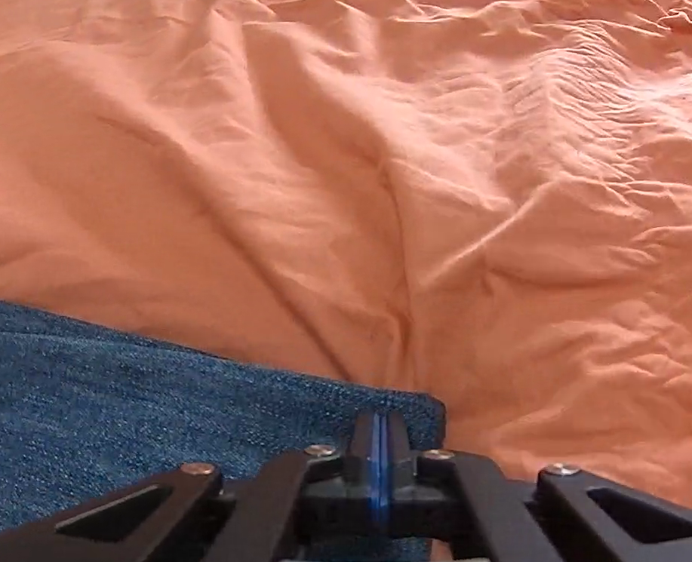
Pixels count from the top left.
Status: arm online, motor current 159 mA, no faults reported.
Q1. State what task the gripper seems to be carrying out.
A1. It seems to be grasping or folding a piece of clothing.

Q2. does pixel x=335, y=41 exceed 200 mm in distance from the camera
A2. Yes

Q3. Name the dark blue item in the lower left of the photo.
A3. Folded denim, possibly jeans

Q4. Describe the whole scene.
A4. A black two-fingered gripper reaches in from the bottom edge, over the corner of a piece of blue denim. The denim lies on a wrinkled orange-pink cloth that fills the rest of the view.

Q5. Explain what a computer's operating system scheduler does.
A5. It decides which process or thread gets to run on the processor and when.

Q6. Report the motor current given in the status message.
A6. The motor current is 159 mA.

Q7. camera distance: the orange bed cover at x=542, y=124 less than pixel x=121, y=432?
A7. No

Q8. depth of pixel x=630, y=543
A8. 60 mm

